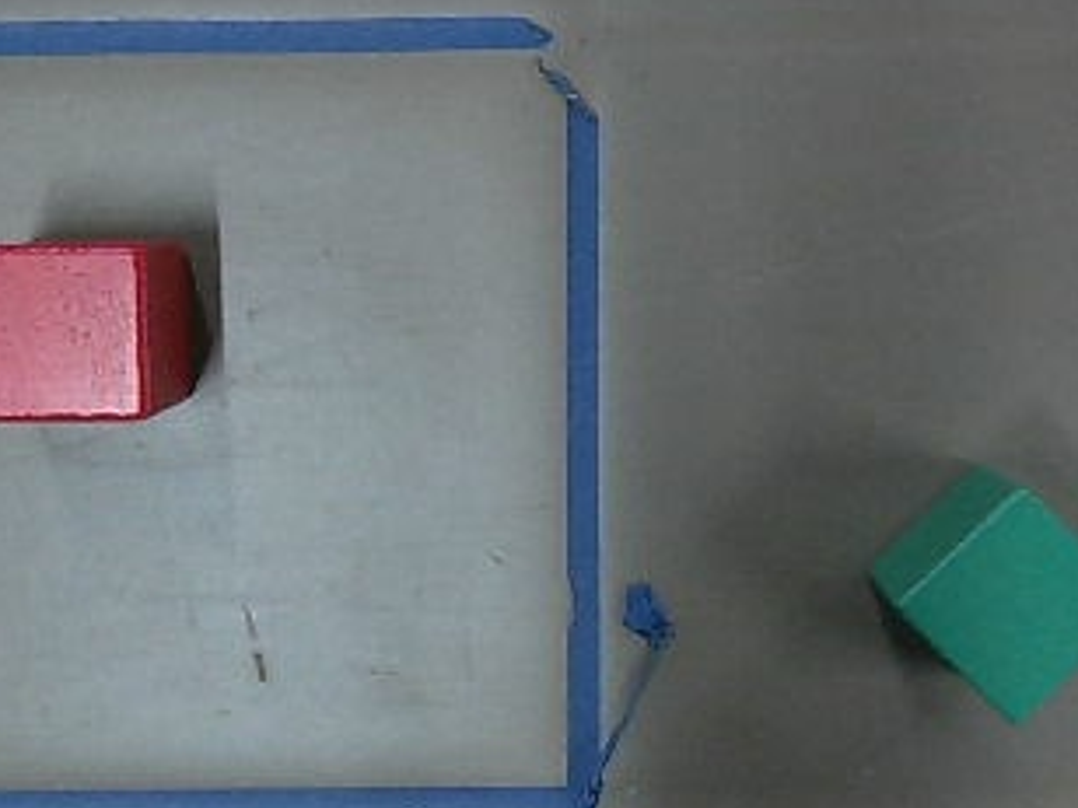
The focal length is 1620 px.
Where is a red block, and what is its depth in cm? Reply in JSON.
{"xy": [85, 323], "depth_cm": 44.4}
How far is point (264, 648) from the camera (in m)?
0.505
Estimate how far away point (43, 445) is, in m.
0.499
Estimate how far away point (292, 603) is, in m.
0.503
